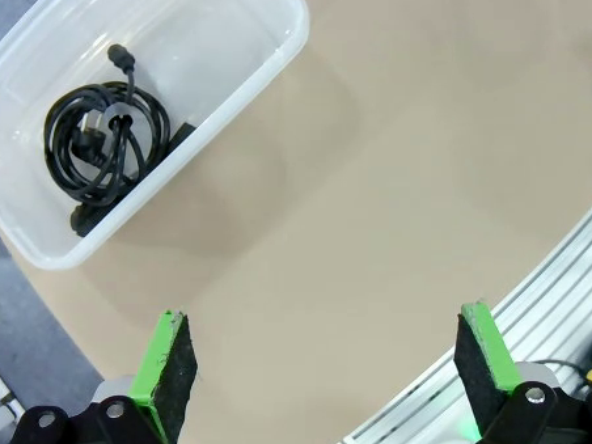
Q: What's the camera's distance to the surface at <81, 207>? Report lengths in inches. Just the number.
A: 17.1
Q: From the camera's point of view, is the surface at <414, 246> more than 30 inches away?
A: No.
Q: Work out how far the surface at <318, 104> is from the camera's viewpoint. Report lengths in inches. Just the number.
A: 19.3
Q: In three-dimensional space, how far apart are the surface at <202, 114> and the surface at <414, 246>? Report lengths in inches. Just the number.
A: 10.3
